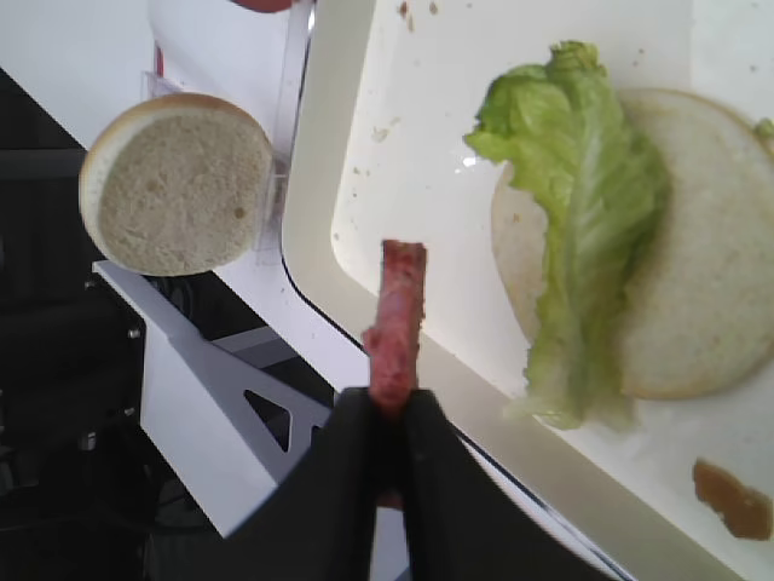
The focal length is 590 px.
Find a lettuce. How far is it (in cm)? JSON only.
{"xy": [585, 206], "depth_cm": 15.4}
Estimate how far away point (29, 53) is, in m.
0.545
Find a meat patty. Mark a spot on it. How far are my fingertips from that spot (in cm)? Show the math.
Where the fingertips would meet: at (389, 435), depth ≈ 11.9 cm
Meat patty: at (397, 316), depth ≈ 11.8 cm
Ahead = object depth − fingertip depth = 11.8 − 11.9 = -0.1 cm
Right of the fingertips ≈ 0.2 cm
Down from the fingertips ≈ -2.4 cm
Total distance = √(ahead² + right² + down²) = √((-0.1)² + 0.2² + (-2.4)²) = 2.4 cm
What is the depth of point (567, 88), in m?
0.155
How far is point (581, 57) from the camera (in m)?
0.158
